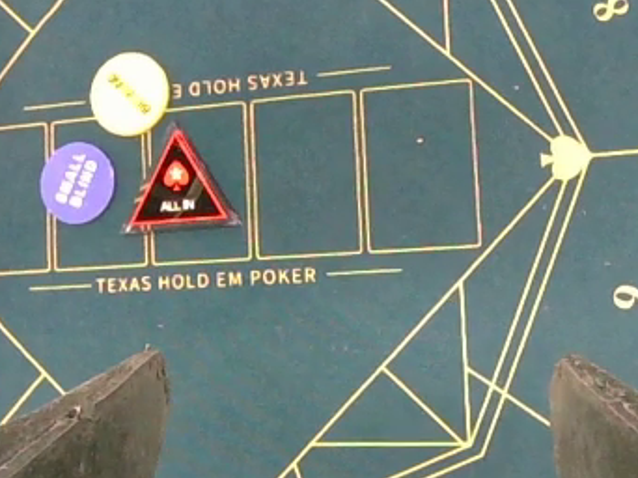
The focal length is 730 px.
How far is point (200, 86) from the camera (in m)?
0.418
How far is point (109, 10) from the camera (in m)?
0.432
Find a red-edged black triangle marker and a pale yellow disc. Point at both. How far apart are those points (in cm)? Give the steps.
Red-edged black triangle marker: at (180, 198), depth ≈ 41.0 cm
Pale yellow disc: at (129, 90), depth ≈ 42.4 cm
Difference across the image ≈ 7.3 cm
Depth difference = 42.4 - 41.0 = 1.4 cm
Straight-line distance = √(difference across the image² + depth difference²) = √(7.3² + 1.4²) = 7.4 cm
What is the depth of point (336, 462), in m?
0.394
